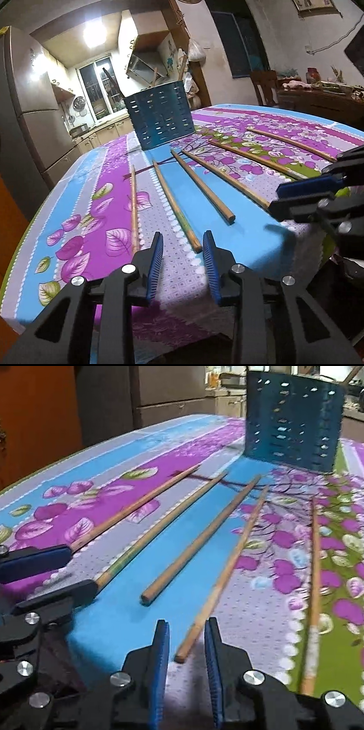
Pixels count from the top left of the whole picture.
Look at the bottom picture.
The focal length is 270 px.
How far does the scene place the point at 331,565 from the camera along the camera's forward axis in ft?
0.594

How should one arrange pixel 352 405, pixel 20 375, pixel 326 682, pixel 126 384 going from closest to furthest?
pixel 326 682 < pixel 20 375 < pixel 126 384 < pixel 352 405

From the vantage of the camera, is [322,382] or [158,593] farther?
[322,382]

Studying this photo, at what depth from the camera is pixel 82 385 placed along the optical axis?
0.954 m

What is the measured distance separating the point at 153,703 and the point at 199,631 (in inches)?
2.92

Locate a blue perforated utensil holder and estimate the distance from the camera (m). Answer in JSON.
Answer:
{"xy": [293, 422], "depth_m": 0.321}

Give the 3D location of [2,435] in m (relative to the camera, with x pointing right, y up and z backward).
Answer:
(-0.588, 0.378, -0.663)

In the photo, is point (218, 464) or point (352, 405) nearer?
point (218, 464)

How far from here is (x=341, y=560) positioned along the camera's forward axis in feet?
0.611

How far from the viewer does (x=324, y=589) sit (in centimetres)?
16.2

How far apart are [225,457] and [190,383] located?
98.2 cm

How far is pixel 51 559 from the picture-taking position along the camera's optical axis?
162 millimetres

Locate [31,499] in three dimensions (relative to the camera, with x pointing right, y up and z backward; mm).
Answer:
(-202, 68, -313)

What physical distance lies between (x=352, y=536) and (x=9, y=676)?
0.272 meters

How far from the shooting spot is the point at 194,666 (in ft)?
0.408

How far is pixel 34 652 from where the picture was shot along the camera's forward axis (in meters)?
0.094

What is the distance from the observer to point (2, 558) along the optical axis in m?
0.135

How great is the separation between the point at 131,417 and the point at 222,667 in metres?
1.050
